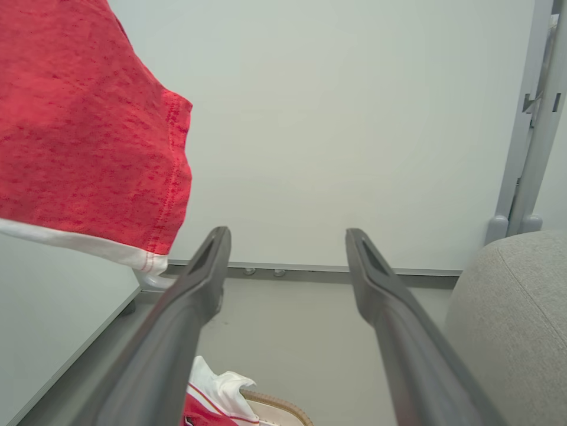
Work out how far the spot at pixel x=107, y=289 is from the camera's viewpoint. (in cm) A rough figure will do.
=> Roughly 72 centimetres.
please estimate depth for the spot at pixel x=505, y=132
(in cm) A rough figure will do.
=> Roughly 59 centimetres.
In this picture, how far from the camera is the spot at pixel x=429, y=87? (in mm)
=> Roughly 589 millimetres.
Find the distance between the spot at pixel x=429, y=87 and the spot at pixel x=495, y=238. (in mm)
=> Roughly 380 millimetres.
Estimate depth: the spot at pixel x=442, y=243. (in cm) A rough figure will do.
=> Roughly 73 centimetres.
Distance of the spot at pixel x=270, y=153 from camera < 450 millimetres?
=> No.
